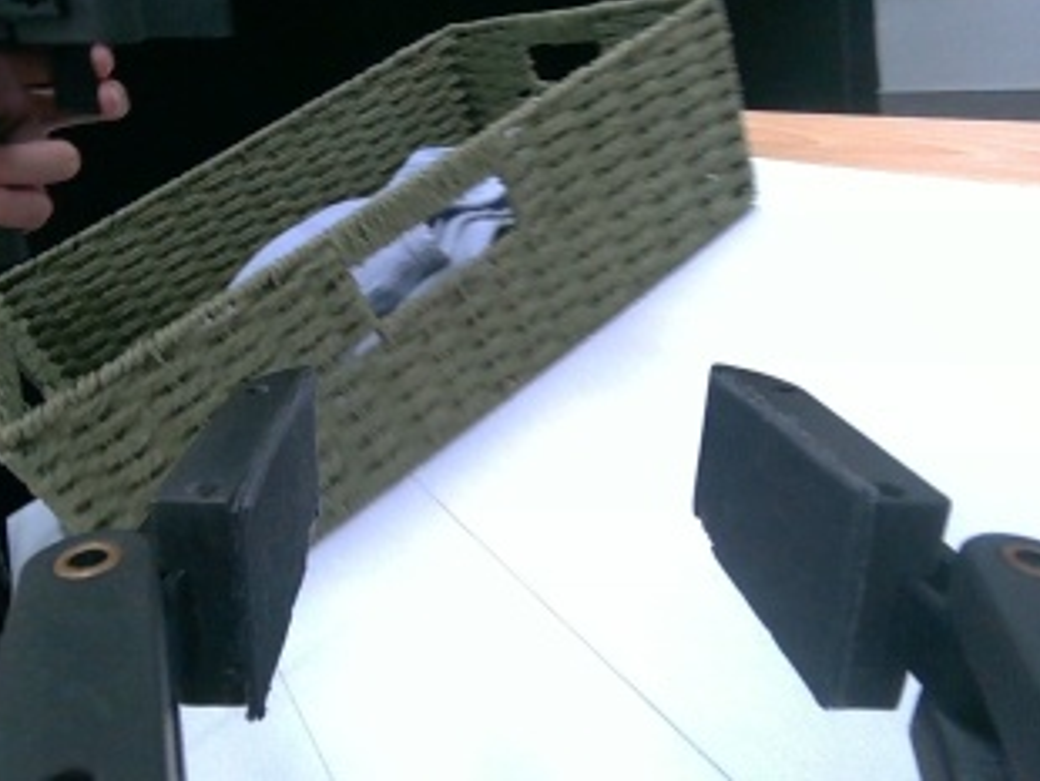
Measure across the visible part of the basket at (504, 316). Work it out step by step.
Real size ≈ 37.3 cm
Edges: (26, 479), (737, 81)
Apparent size = √((737 − 26)² + (479 − 81)²) = 815 px
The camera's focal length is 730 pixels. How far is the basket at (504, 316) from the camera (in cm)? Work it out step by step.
Distance = focal length × real size ÷ apparent size = 730 × 37.3 ÷ 815 = 33.4 cm
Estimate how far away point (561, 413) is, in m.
0.34
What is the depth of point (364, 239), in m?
0.30
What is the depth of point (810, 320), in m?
0.32
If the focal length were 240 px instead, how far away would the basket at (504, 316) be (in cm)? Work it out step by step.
Distance = focal length × real size ÷ apparent size = 240 × 37.3 ÷ 815 = 11.0 cm
